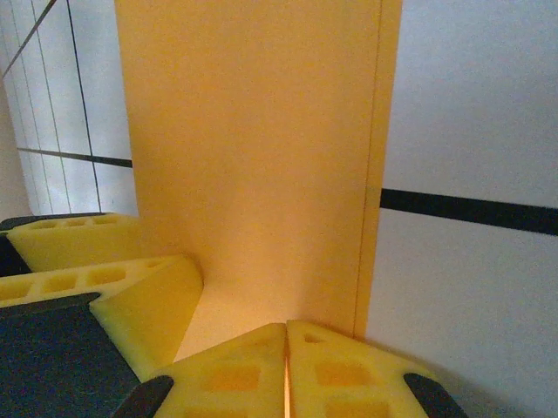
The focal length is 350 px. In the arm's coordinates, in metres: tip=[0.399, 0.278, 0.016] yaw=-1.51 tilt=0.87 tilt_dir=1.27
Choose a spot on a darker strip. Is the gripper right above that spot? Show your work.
Darker strip: at (539, 219)
Going straight down, the gripper lands at: (300, 332)
Offset right in the image ≈ 0.052 m
Offset up in the image ≈ 0.040 m
Image right, in the arm's axes = (cos(yaw), sin(yaw)) = (cos(-1.51), sin(-1.51)) = (0.061, -0.998)
Image up, in the arm's axes = (-sin(yaw), cos(yaw)) = (0.998, 0.061)
Move = offset right * image right + offset up * image up = 0.052 * (0.061, -0.998) + 0.040 * (0.998, 0.061) = (0.043, -0.049) m
Target = tip + move = (0.399, 0.278) + (0.043, -0.049) = (0.442, 0.229) m
Distance to move = sqrt(0.043^2 + (-0.049)^2) = 0.065 m
Lined up (within 0.02 m)? 0.065 >= 0.02, so no
